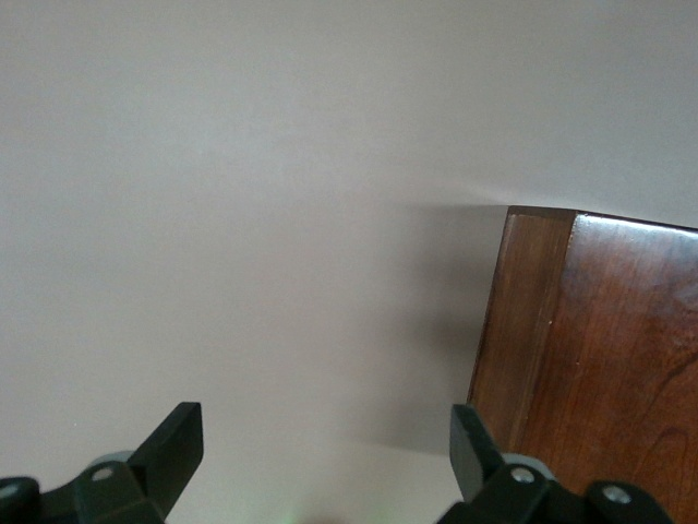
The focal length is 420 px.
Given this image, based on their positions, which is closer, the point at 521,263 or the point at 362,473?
the point at 521,263

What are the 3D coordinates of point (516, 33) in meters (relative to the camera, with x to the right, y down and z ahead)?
(0.228, -0.324, 0.582)

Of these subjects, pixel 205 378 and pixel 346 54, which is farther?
pixel 205 378

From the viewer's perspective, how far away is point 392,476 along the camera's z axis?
2.300 ft

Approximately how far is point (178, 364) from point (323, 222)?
0.337m

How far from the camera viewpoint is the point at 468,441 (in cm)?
12.5

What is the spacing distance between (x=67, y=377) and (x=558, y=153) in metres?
0.860

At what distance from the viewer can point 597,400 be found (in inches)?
17.19

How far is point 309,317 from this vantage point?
0.666 metres

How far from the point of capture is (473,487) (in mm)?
126

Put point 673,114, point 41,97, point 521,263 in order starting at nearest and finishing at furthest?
point 521,263, point 673,114, point 41,97

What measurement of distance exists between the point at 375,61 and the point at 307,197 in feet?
0.709

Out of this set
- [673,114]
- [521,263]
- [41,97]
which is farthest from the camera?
[41,97]

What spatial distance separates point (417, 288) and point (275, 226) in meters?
0.237

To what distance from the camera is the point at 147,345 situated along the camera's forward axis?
691 millimetres

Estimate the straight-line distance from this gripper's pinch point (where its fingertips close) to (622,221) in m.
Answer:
0.382

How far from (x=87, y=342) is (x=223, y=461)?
0.301 metres

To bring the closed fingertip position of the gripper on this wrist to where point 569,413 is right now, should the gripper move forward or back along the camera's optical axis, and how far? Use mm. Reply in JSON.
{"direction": "forward", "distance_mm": 276}

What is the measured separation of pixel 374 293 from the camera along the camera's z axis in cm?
65.3

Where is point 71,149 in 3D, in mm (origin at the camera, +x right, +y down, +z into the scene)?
(-433, -181, 646)

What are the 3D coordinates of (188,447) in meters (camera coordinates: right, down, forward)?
(-0.054, 0.060, 0.139)

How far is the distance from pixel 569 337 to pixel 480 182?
274mm

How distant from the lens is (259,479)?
718mm

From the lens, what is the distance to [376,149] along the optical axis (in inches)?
24.37

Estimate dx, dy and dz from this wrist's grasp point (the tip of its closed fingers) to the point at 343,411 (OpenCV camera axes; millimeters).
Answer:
(-5, 173, 523)

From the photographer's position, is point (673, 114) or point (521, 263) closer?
point (521, 263)

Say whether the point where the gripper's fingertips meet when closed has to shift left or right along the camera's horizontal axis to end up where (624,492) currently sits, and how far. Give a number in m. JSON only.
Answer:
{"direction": "right", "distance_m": 0.071}
